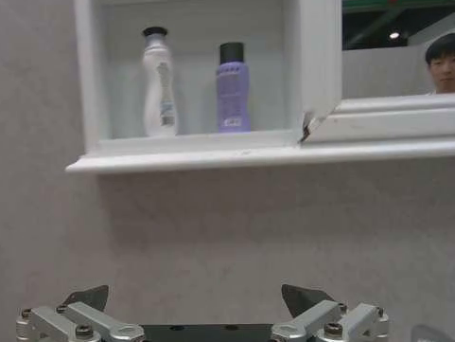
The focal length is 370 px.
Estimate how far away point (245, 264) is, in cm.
58.1
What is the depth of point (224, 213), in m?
0.57
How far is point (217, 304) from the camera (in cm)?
59.1
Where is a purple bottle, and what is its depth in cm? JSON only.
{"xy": [233, 73], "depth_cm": 47.7}
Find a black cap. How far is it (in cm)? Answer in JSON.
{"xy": [230, 50], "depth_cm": 47.8}
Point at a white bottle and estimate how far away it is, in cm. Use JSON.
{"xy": [161, 121], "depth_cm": 48.9}
